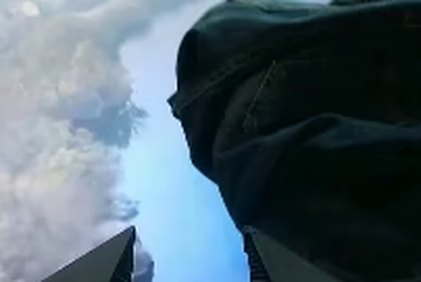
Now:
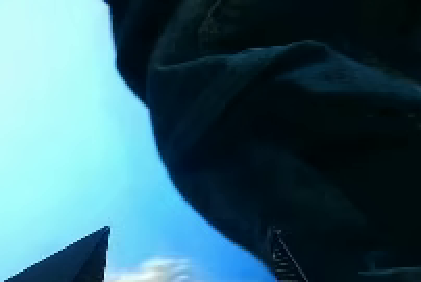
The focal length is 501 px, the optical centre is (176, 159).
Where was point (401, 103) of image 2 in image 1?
[410, 144]
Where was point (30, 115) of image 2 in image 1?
[139, 210]
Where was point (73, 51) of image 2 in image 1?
[164, 159]
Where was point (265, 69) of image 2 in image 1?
[292, 141]
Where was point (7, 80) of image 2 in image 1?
[121, 188]
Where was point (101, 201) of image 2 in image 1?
[198, 265]
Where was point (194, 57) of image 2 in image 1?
[242, 143]
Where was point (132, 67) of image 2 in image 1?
[204, 161]
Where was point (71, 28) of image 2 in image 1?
[161, 143]
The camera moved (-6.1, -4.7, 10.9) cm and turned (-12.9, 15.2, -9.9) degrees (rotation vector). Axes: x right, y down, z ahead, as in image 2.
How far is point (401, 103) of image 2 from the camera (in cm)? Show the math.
In image 1: (410, 144)
Lens distortion: small
Without the rotation = (410, 144) rotated by (12.9, -15.2, 9.9) degrees = (275, 62)
Disparity in x = 275 - 401 = -126 px
Pixels from centre = 275 - 176 = 99 px
Depth = (focal length * move right - pixels from centre * move ahead) / disparity = (501 * (-6.1) - 99 * 10.9) / (-126) = (-3056.1 - 1079.1) / (-126) = -4135.2 / (-126) = 32.8 cm
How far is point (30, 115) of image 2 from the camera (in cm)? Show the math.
In image 1: (139, 210)
Lens distortion: small
Without the rotation = (139, 210) rotated by (12.9, -15.2, 9.9) degrees = (0, 77)
Disparity in y = 77 - 115 = -38 px
Pixels from centre = 77 - 159 = -82 px
Depth = (focal length * move down - pixels from centre * move ahead) / disparity = (501 * (-4.7) - (-82) * 10.9) / (-38) = (-2354.7 - (-893.8)) / (-38) = -1460.9 / (-38) = 38.4 cm
